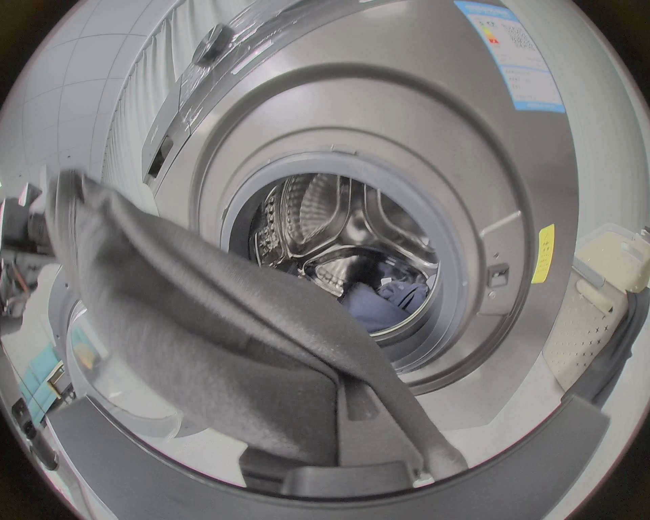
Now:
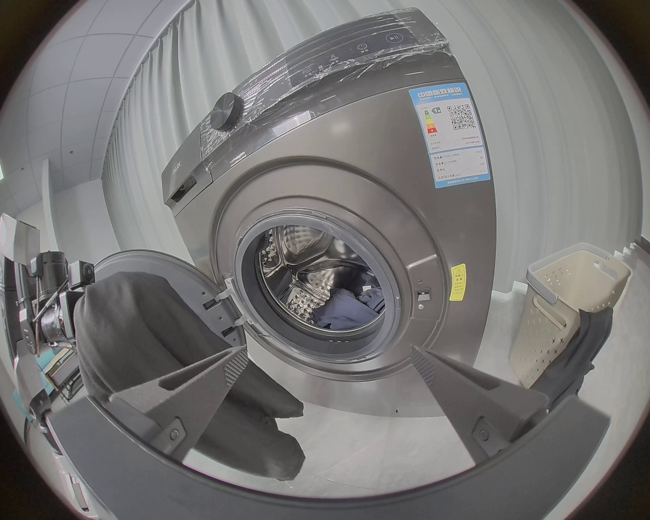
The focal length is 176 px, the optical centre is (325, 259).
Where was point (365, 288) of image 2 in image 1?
[384, 282]
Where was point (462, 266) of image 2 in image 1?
[551, 229]
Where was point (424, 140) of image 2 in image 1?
[488, 49]
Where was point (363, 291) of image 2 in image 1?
[382, 285]
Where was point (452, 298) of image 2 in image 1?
[535, 278]
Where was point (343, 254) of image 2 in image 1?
[358, 241]
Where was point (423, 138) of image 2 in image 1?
[486, 47]
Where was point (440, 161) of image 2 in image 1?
[513, 76]
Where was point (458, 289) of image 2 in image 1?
[543, 264]
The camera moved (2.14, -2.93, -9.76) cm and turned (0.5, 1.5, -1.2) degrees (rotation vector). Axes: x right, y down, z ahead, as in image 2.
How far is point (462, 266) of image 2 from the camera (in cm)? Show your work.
In image 1: (551, 229)
Lens distortion: too large to triangulate
Depth: about 18.3 cm
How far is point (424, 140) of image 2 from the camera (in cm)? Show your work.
In image 1: (488, 49)
Lens distortion: too large to triangulate
Depth: about 14.5 cm
